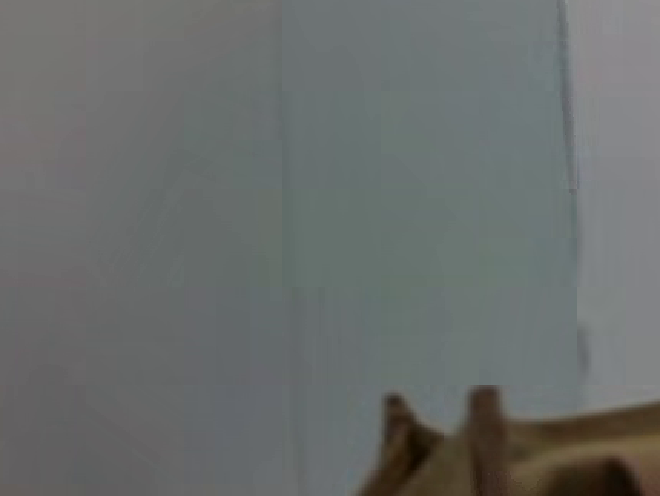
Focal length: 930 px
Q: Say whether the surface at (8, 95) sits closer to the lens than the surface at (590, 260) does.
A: Yes
